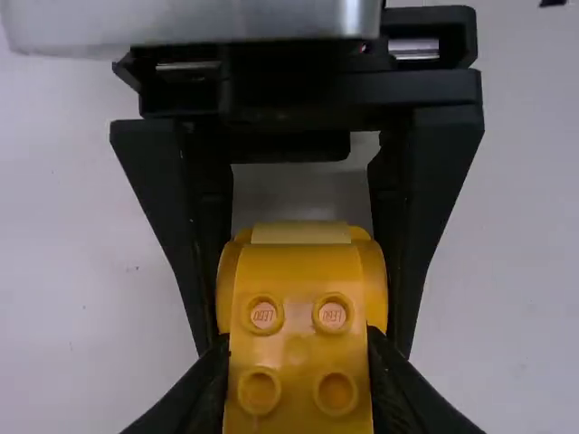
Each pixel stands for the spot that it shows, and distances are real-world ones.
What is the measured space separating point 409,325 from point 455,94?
0.068 m

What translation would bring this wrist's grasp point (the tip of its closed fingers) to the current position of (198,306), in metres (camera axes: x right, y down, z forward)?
(-0.030, -0.008, 0.012)

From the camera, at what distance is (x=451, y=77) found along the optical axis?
89 mm

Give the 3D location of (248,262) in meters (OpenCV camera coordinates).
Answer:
(-0.013, 0.011, 0.094)

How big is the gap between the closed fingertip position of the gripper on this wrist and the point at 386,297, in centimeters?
2.9

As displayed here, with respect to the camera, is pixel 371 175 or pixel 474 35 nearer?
pixel 474 35

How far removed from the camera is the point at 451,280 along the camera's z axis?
0.142 m

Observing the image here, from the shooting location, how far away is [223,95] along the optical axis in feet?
0.299

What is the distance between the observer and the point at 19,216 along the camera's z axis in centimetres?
16.1

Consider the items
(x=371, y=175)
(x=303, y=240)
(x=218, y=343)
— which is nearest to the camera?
(x=218, y=343)

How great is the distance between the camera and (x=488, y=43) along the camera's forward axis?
0.643 feet

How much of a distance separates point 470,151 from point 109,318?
0.142 m

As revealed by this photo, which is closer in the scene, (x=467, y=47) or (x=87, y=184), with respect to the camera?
(x=467, y=47)

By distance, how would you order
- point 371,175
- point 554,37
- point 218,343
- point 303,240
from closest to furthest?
point 218,343, point 303,240, point 371,175, point 554,37

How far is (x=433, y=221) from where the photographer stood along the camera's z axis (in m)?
0.098

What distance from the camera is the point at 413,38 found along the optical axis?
0.313ft

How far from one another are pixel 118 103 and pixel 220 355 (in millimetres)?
163

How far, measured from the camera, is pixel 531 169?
163mm

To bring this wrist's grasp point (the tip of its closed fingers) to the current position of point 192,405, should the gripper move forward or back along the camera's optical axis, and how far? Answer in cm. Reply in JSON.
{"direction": "back", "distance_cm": 3.6}

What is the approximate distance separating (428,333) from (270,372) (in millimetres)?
79

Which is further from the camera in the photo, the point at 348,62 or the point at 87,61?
the point at 87,61

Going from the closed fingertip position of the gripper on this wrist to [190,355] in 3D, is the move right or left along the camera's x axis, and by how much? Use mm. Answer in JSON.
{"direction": "left", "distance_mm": 41}

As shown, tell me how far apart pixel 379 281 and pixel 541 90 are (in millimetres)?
156

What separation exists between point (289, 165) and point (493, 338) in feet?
0.364

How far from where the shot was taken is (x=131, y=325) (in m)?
0.139

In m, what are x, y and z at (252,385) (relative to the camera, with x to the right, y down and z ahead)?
(-0.010, 0.038, 0.082)

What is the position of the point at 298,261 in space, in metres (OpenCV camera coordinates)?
(0.000, 0.011, 0.093)
